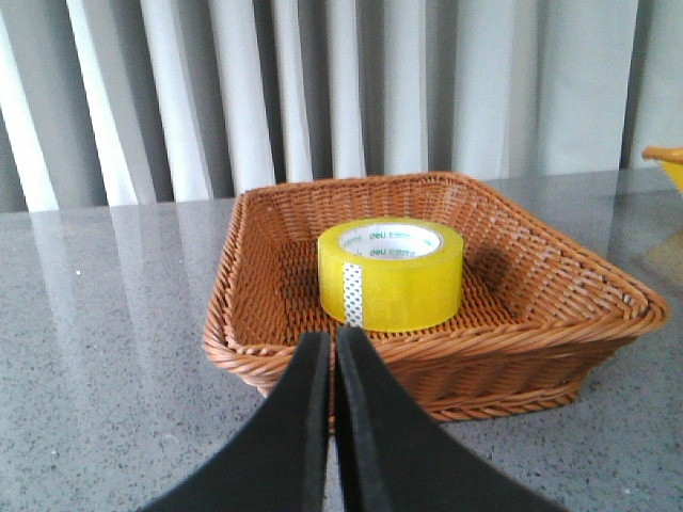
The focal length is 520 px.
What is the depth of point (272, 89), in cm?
72.8
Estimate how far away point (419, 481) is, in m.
0.06
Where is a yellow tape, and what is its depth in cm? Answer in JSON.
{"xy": [390, 271], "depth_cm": 34.6}
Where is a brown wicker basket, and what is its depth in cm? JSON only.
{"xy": [549, 309], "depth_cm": 34.8}
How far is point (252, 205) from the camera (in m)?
0.51
